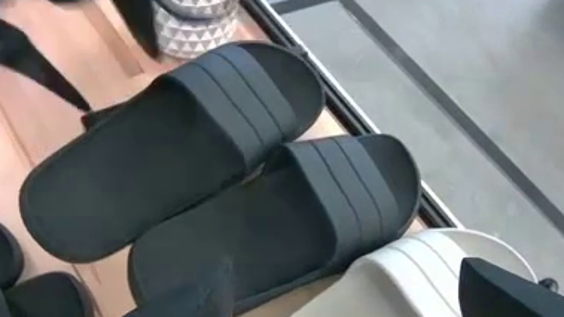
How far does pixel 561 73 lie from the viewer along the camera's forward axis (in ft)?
7.320

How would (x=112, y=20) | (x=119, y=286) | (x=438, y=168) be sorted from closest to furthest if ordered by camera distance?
(x=119, y=286) < (x=112, y=20) < (x=438, y=168)

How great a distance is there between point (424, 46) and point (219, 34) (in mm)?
1722

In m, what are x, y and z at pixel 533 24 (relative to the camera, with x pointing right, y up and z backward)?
(1.264, 0.671, -2.429)

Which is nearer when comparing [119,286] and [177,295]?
[177,295]

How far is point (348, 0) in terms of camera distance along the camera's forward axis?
2.298 metres

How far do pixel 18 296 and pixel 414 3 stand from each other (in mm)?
2297

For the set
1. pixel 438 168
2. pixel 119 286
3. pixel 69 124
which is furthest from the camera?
pixel 438 168

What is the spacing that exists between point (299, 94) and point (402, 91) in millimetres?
1688

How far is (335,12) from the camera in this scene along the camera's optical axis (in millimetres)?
2223

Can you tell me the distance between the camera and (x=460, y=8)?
240.7 centimetres

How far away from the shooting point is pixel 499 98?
205.5cm

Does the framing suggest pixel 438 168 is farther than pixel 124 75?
Yes

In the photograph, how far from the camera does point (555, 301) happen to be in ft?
0.259

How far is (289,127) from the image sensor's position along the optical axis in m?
0.363

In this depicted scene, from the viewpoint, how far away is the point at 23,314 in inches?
16.18

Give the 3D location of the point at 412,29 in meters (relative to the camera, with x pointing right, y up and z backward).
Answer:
(0.600, 0.587, -2.245)

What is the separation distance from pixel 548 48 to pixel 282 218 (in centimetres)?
242.6

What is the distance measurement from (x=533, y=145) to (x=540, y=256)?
1.713 feet

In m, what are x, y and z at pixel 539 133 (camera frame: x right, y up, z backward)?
(1.065, 0.105, -1.968)

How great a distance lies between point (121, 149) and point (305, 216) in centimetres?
13.6

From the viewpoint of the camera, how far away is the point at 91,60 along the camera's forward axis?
0.643m

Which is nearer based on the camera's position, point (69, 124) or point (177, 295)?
point (177, 295)
